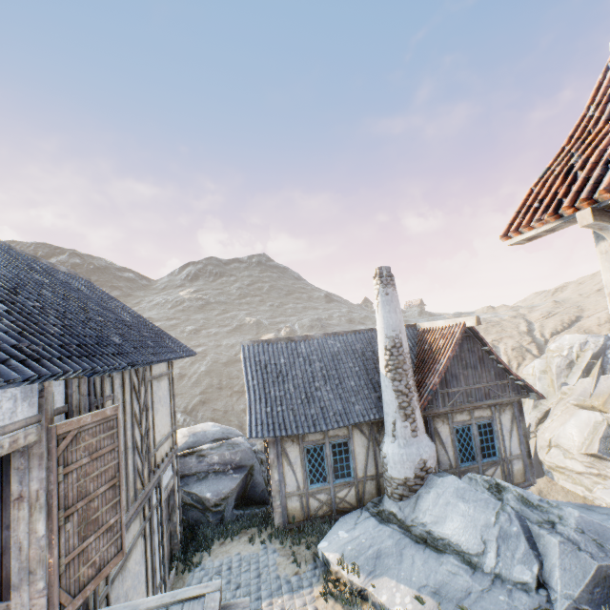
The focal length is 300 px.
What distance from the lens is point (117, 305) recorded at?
31.9 ft

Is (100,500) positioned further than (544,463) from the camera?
No

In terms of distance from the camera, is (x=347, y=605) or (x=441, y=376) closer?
(x=347, y=605)

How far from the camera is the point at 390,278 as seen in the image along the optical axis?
33.8ft

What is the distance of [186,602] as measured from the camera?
3.60m

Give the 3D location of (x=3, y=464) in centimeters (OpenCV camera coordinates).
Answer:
(-397, 210, 401)

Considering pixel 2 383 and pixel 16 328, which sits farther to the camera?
pixel 16 328

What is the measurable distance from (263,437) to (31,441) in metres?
6.89

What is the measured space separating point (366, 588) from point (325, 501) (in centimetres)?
315

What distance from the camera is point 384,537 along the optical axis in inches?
324

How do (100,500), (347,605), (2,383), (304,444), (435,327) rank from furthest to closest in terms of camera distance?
(435,327), (304,444), (347,605), (100,500), (2,383)

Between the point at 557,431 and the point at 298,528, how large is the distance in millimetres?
29797

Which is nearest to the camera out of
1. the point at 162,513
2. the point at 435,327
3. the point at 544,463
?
the point at 162,513

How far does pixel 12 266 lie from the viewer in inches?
226

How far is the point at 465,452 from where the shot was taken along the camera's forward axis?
10445 millimetres

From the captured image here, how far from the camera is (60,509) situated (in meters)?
3.59

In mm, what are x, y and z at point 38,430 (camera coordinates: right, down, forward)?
(-3078, 1448, 3523)

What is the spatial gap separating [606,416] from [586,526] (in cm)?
2803

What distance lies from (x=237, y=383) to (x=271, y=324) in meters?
28.5

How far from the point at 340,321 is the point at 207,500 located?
66253 millimetres

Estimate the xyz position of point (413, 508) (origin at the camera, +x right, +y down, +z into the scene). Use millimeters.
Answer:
(3117, 5864, 8789)

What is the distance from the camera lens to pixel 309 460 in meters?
10.1

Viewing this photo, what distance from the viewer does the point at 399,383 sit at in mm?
9711
